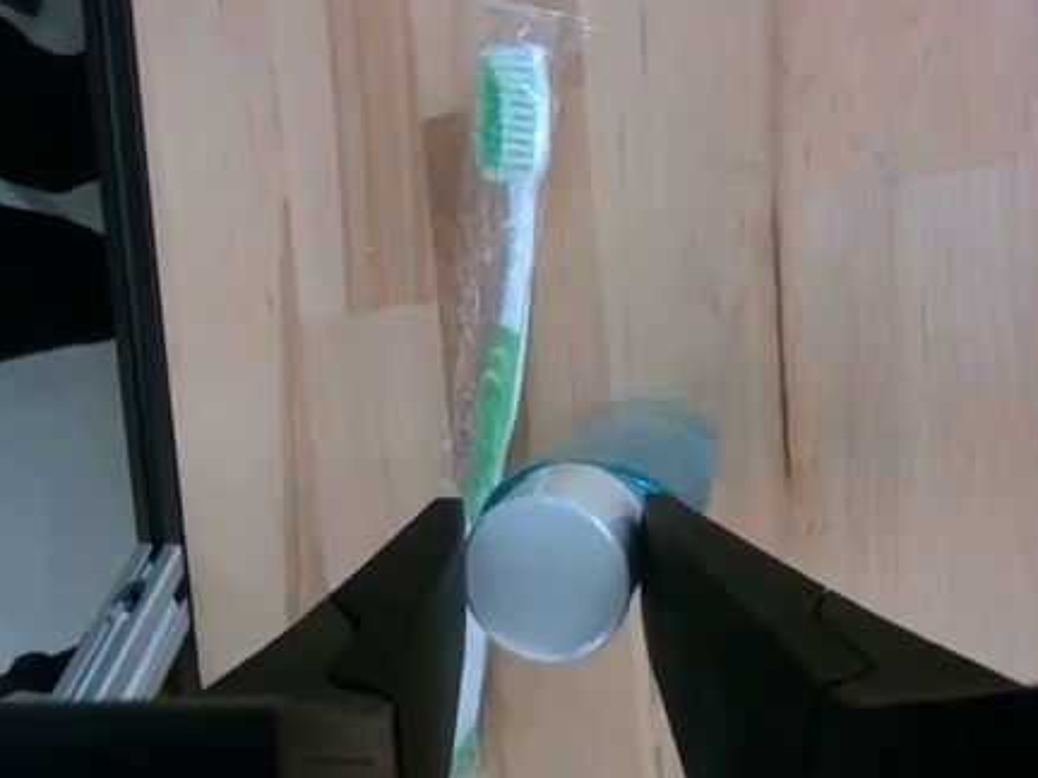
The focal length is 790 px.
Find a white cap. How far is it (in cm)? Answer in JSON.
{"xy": [551, 541], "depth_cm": 9.9}
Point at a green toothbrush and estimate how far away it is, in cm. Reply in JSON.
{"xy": [512, 133], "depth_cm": 17.6}
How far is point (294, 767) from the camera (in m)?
0.04
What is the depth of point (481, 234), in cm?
18.9
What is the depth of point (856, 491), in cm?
16.6
